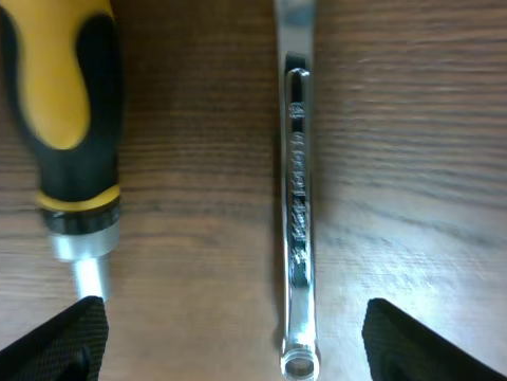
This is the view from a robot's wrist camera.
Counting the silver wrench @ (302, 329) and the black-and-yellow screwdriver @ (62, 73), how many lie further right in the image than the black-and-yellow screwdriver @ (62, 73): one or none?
one
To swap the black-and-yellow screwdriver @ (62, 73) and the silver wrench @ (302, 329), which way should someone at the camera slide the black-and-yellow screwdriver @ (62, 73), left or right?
right
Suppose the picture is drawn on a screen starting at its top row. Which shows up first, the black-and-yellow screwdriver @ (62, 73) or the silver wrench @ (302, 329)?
the black-and-yellow screwdriver
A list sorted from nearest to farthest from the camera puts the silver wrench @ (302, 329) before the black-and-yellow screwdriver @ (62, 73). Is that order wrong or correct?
wrong
